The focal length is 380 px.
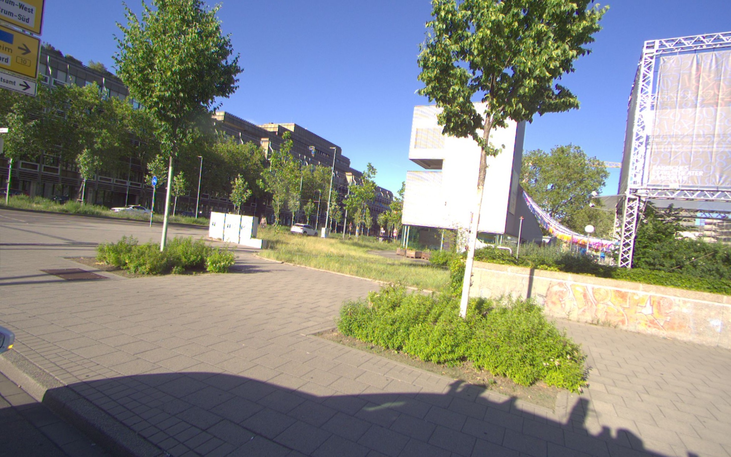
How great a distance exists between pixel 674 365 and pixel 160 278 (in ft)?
28.6

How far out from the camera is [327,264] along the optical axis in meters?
11.7

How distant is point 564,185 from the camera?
65287 mm

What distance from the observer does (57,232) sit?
46.7 feet

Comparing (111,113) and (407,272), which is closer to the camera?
(407,272)

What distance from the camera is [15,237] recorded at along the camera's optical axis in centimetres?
1141

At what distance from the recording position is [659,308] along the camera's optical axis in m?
7.19

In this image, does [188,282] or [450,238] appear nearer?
[188,282]

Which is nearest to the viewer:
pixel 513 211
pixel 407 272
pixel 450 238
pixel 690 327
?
pixel 690 327

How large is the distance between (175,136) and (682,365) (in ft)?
34.2

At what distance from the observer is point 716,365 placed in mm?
5627

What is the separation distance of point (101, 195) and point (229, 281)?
7283cm

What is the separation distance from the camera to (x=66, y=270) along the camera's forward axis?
7196 millimetres

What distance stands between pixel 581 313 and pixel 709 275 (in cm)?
775

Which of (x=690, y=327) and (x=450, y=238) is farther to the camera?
(x=450, y=238)

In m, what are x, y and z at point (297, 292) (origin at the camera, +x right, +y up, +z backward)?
(-1.39, -1.02, -7.42)

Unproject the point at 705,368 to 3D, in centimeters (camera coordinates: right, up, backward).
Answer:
(485, -178, -538)

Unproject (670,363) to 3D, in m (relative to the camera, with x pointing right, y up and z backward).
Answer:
(4.34, -1.71, -5.37)

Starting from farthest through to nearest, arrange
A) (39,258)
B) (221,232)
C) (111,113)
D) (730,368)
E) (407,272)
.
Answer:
(111,113) → (221,232) → (407,272) → (39,258) → (730,368)

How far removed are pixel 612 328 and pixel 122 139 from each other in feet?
204

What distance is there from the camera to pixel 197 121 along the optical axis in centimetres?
885

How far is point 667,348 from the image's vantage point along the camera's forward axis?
6298 millimetres

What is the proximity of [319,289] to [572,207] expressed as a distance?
69.6 m
